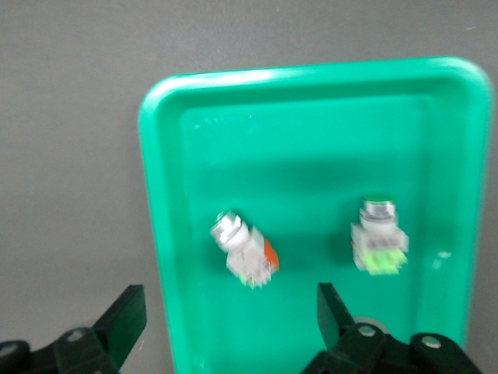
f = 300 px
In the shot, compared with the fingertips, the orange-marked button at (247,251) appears higher.
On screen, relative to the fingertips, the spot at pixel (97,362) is lower.
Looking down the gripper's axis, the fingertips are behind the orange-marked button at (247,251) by 8 cm.
